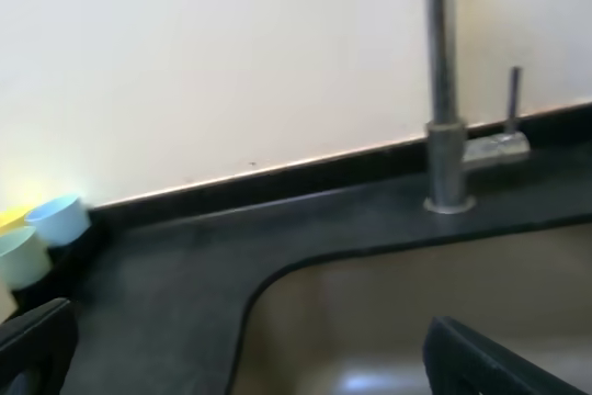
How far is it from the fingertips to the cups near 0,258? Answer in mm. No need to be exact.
423
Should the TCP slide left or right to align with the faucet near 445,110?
right
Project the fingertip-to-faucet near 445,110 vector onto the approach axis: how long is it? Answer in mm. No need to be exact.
284
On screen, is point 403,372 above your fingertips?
no
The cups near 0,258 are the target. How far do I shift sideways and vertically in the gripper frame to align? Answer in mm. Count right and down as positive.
[-291, 174]
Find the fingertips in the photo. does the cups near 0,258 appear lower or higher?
higher
